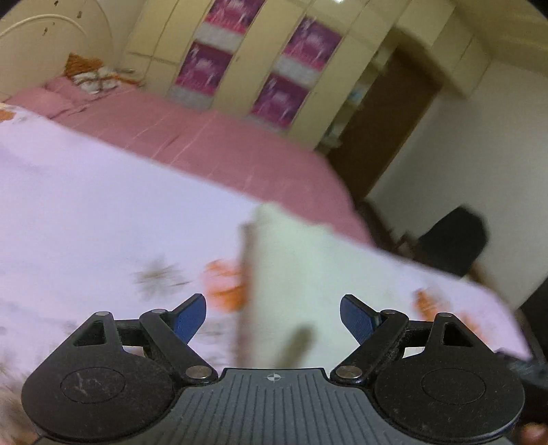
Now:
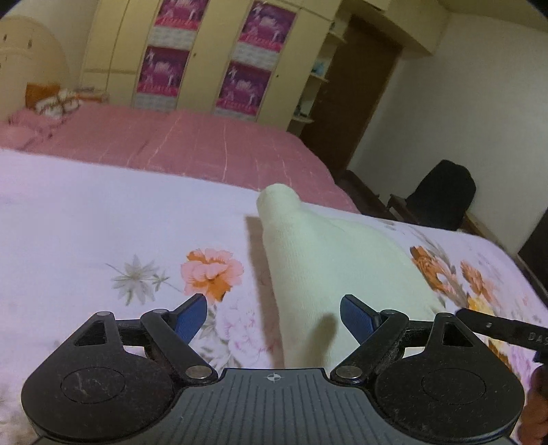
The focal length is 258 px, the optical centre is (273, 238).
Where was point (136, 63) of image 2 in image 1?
[179, 55]
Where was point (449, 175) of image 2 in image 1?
[464, 221]
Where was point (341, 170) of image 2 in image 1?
[361, 198]
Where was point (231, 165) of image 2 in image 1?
[255, 175]
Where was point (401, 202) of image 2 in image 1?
[414, 239]
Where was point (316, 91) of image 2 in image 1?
[350, 116]
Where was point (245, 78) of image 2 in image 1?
[283, 91]
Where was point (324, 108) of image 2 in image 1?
[355, 134]
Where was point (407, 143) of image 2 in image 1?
[429, 183]
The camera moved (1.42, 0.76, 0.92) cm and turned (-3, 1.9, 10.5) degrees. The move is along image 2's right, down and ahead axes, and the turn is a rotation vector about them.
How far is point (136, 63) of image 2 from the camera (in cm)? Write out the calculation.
Same point in image 1: (179, 55)
Lens distortion: too large to triangulate
Depth ≈ 146.9 cm
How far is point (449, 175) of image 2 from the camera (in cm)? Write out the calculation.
Same point in image 1: (464, 221)
Lens distortion: too large to triangulate
Depth ≈ 181.0 cm
